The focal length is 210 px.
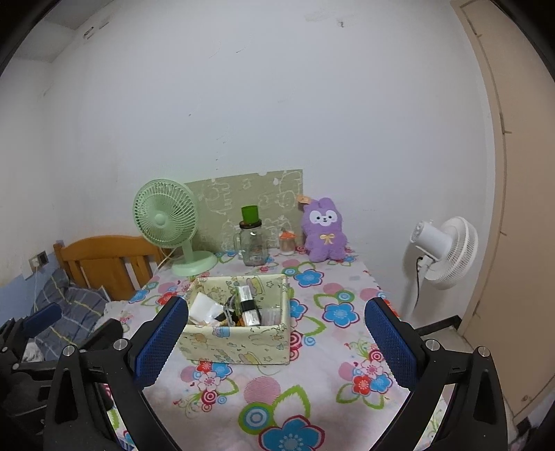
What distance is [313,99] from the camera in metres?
0.62

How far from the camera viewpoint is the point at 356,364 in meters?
0.29

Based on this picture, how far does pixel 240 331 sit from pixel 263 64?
0.80 meters

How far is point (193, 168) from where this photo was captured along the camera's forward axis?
71.2 centimetres

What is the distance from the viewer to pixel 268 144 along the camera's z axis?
68.3cm

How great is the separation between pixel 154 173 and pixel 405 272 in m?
1.15

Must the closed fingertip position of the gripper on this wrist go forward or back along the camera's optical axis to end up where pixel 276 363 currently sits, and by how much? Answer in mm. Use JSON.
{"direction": "forward", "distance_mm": 183}

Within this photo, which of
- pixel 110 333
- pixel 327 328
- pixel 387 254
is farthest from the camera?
pixel 387 254

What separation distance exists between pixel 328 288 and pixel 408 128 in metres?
0.68

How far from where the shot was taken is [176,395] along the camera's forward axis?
0.25 metres

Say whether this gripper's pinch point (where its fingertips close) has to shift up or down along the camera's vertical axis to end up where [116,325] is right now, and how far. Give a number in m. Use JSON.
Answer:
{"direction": "down", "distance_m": 0.024}

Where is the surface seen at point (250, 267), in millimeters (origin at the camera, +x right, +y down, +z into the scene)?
(-79, 96, 673)

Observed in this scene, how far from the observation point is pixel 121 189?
727 mm

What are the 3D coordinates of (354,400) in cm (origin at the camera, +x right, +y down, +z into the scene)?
(11.5, 23.8, 22.9)

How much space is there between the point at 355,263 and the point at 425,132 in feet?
2.05

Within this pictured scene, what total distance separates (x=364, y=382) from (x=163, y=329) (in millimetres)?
317

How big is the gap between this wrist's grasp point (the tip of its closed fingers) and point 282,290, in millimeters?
249

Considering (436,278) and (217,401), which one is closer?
(217,401)

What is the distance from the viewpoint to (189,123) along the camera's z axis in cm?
65.1

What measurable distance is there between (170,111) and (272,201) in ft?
1.74

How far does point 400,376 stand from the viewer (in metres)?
0.06

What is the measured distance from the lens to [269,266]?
664 mm

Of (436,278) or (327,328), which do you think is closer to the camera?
(327,328)

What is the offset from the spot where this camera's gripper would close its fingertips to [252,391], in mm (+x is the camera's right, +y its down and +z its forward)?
(-37, 202, 138)

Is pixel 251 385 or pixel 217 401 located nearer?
pixel 217 401

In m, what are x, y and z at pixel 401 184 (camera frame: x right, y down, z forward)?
(0.493, -0.209, 0.715)

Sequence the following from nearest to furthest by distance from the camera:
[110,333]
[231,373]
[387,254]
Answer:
[110,333], [231,373], [387,254]
